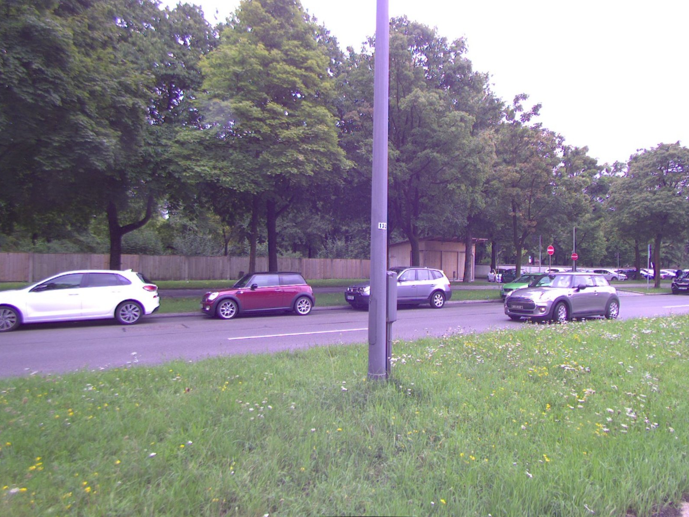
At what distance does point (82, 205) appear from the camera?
69.4ft

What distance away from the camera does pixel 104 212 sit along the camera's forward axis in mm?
21281

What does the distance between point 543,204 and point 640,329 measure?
20231 millimetres

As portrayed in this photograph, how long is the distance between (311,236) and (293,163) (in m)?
64.4

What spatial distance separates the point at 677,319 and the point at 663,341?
3.80 metres

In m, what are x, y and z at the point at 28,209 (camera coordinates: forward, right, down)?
(19.80, -14.04, -2.09)

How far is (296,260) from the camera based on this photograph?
37.3 meters

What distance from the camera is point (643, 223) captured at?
31318mm

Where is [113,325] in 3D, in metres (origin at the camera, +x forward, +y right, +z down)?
(11.28, -5.92, 1.66)

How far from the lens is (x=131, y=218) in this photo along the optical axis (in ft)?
83.2

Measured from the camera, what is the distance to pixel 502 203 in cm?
2405

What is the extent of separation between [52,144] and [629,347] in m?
13.5

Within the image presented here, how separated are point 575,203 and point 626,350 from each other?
18948 mm

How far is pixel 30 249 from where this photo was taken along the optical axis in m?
28.4

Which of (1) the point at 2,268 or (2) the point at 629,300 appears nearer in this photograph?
(2) the point at 629,300

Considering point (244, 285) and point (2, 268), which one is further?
point (2, 268)

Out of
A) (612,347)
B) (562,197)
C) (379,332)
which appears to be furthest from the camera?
(562,197)

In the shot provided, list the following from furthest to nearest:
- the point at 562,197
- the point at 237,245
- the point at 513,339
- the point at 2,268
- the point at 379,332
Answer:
the point at 237,245, the point at 2,268, the point at 562,197, the point at 379,332, the point at 513,339

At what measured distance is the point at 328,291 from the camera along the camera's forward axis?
20.2 metres

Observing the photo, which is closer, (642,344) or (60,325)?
(642,344)

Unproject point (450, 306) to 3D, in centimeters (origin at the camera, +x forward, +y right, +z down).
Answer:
(1629, 413, 178)

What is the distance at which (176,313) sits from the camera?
44.9ft

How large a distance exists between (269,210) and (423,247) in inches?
627
